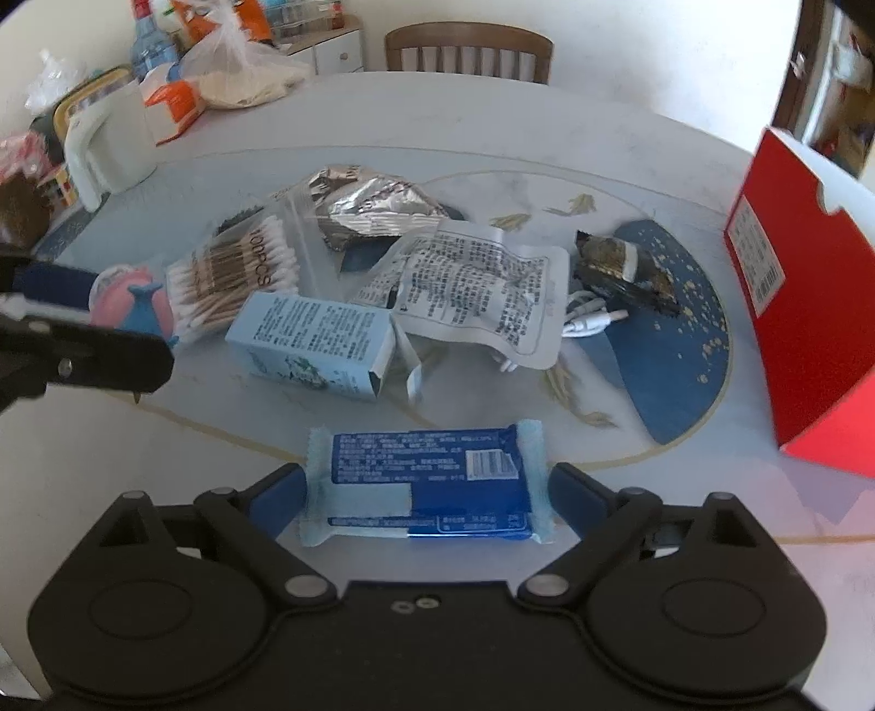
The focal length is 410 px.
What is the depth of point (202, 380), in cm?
17.5
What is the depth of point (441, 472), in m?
0.124
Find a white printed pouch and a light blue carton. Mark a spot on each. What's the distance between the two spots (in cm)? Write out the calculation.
White printed pouch: pixel (476, 296), depth: about 16.2 cm
Light blue carton: pixel (312, 339), depth: about 15.0 cm
Gap in the image plane: about 6.6 cm
Depth gap = 16.2 - 15.0 = 1.2 cm
Total distance = sqrt(gap in the image plane^2 + depth gap^2) = sqrt(6.6^2 + 1.2^2) = 6.7 cm
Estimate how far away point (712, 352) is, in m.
0.179
